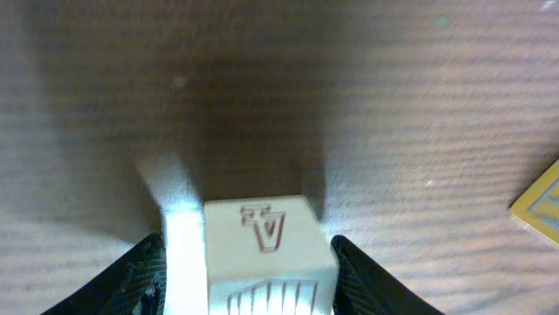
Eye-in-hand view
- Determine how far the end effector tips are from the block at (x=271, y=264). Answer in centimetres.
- 2.6 centimetres from the fingertips.
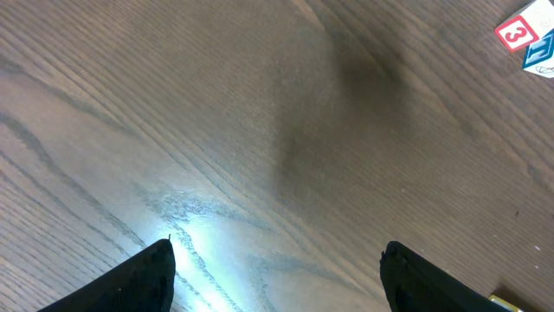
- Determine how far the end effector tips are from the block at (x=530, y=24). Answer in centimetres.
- 31.4 centimetres from the fingertips.
